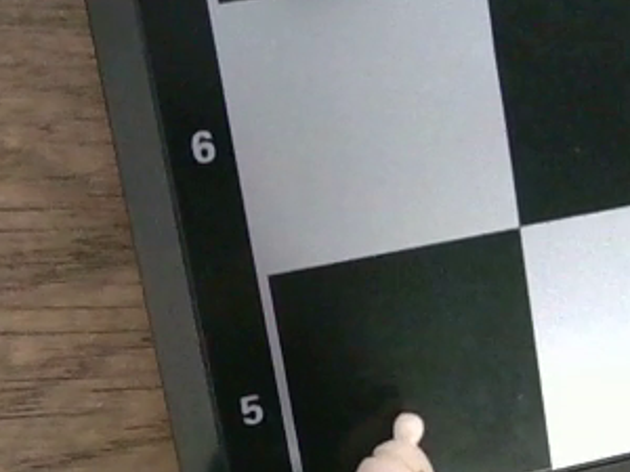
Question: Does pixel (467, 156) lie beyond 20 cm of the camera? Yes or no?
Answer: no

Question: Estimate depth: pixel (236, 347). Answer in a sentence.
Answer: It's 9.8 cm away.

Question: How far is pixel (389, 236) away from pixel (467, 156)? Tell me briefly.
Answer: About 1.3 cm apart.

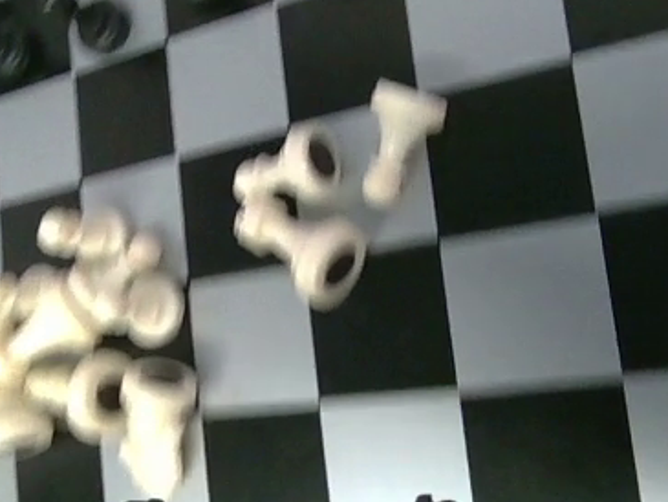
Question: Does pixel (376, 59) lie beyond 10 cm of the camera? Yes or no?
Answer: yes

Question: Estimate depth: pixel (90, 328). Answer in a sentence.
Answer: It's 17.1 cm away.

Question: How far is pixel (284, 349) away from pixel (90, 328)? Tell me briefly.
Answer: About 4.9 cm apart.

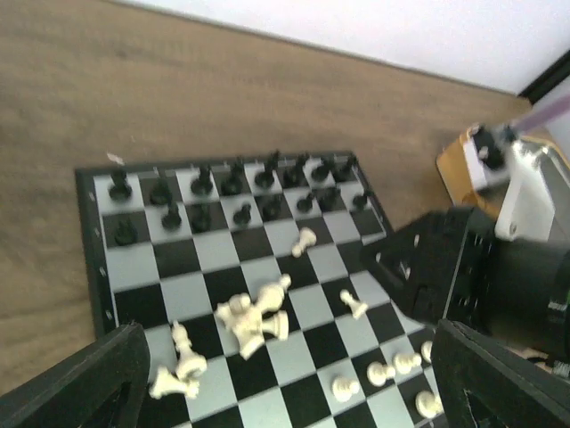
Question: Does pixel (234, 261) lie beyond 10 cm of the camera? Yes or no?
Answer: yes

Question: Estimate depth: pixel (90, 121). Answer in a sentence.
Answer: It's 32.4 cm away.

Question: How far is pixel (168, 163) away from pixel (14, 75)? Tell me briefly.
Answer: About 17.0 cm apart.

